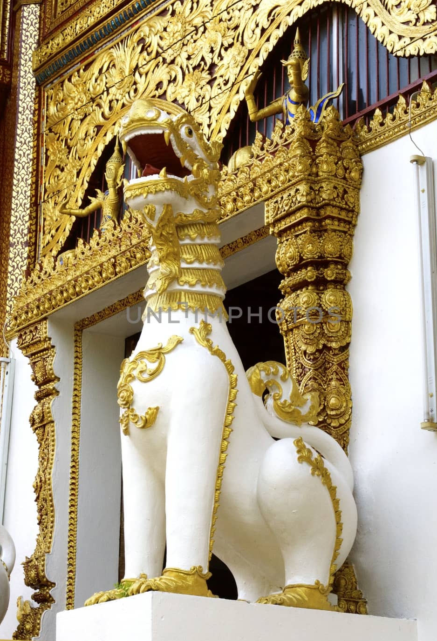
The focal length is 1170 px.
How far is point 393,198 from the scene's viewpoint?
408 cm

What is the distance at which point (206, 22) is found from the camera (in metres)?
5.23

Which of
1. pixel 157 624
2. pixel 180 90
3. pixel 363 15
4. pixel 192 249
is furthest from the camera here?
pixel 180 90

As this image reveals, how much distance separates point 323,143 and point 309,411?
1015 millimetres

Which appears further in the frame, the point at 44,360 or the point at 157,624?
the point at 44,360

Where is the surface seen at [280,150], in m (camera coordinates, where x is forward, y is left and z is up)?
(4.27, -0.23, 0.62)

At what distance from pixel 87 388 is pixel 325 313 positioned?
2.00 metres

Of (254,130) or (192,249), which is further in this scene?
(254,130)

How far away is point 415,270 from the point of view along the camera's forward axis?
3.91 m

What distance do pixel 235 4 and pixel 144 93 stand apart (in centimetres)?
67

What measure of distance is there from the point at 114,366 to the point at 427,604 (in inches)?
108

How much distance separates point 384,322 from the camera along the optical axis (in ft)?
13.1

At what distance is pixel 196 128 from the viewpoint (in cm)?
371

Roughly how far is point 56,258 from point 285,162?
2035mm

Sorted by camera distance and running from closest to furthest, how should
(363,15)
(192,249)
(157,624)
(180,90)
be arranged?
(157,624) → (192,249) → (363,15) → (180,90)

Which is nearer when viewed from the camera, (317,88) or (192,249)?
(192,249)

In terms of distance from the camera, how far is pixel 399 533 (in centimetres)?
371

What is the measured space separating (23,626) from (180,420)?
2579 mm

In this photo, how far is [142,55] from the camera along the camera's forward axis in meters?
5.59

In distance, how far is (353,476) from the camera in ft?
12.8

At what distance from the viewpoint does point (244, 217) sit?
459 centimetres

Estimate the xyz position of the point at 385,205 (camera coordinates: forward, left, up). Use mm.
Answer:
(4104, -589, 407)

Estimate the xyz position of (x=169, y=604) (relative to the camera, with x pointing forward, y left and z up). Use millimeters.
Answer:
(3075, 128, -747)
